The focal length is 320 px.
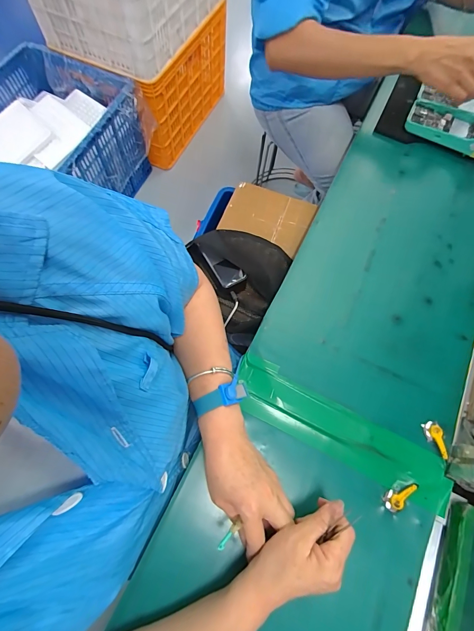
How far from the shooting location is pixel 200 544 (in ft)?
1.310

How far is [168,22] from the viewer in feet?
3.495

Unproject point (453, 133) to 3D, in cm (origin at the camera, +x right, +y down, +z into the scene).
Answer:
(40.4, -33.9, 59.1)

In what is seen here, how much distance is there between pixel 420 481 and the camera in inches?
16.08

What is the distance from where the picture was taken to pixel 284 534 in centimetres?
33.7

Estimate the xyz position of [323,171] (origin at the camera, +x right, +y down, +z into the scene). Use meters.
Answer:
(0.238, -0.397, 0.873)

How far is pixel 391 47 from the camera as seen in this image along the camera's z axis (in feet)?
1.803

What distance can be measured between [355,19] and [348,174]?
41.1 cm

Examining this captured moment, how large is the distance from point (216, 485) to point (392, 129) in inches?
27.11

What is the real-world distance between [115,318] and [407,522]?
426mm

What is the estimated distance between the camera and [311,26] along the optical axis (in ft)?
1.817

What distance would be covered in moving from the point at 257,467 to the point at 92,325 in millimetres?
254

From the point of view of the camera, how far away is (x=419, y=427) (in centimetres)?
43.1

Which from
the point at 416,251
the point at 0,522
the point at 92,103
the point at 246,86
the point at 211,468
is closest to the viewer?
the point at 0,522

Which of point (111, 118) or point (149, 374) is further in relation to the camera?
point (111, 118)

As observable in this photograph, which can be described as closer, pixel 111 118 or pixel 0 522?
pixel 0 522

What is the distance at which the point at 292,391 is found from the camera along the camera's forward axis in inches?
17.37

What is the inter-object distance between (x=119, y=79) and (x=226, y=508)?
1333 mm

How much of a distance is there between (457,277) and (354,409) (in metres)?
0.291

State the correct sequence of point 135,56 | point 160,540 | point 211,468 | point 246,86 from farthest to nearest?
point 246,86, point 135,56, point 160,540, point 211,468

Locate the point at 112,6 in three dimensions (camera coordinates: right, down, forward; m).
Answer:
(-0.363, -0.901, 0.925)

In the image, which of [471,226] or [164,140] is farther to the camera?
[164,140]

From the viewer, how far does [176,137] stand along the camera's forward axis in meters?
1.401
